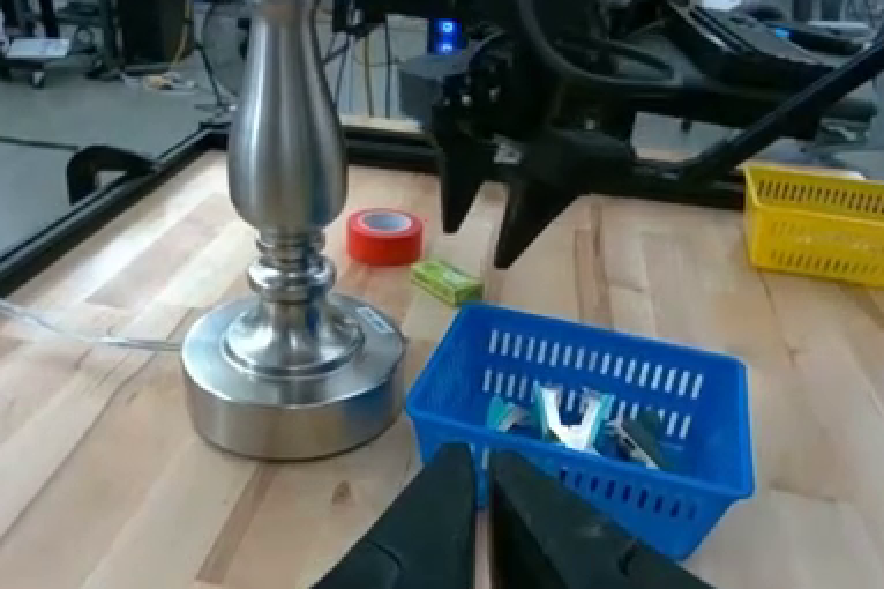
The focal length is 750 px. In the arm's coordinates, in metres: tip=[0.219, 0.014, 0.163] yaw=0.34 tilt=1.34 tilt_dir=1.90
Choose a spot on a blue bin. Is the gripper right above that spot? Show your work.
Blue bin: at (511, 352)
Spot straight below the gripper: below the picture
Error right in the picture ≈ 0.053 m
Error up in the picture ≈ 0.276 m
Picture right, in the arm's axes = (cos(yaw), sin(yaw)) = (cos(0.34), sin(0.34)) = (0.943, 0.333)
Picture up, in the arm's axes = (-sin(yaw), cos(yaw)) = (-0.333, 0.943)
Move = error right * picture right + error up * picture up = 0.053 * (0.943, 0.333) + 0.276 * (-0.333, 0.943) = (-0.042, 0.278) m
Target = tip + move = (0.219, 0.014) + (-0.042, 0.278) = (0.177, 0.292) m
Length of the move = sqrt((-0.042)^2 + 0.278^2) = 0.281 m
Lined up (within 0.02 m)? 0.281 >= 0.02, so no
